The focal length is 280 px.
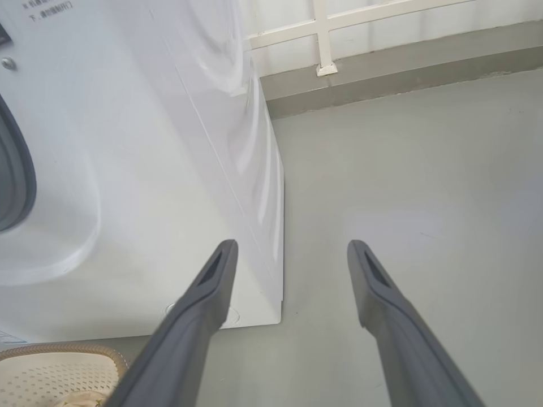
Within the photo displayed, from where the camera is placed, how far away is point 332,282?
0.472 meters

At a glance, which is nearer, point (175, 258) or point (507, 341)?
point (175, 258)

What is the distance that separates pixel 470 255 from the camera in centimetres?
43.6

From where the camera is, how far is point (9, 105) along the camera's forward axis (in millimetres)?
211

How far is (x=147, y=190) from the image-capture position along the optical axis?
23.9 cm

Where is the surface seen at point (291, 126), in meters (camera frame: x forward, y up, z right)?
(0.886, 0.244, 0.063)

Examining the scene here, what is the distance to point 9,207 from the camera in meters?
0.285

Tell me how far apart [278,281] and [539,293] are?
378mm

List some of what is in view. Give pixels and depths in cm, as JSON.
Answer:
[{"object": "glossy white machine", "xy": [148, 141], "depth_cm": 20.6}]

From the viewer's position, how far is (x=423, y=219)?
1.676 feet

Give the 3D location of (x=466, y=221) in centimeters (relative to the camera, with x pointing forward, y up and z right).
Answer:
(48.2, -3.4, 35.2)

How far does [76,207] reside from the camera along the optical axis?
28.2cm

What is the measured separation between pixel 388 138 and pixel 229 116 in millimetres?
531

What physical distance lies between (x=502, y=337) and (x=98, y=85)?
0.512 metres

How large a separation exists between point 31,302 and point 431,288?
0.588 m

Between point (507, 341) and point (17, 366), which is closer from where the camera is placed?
point (507, 341)

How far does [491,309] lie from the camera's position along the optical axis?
0.371 metres
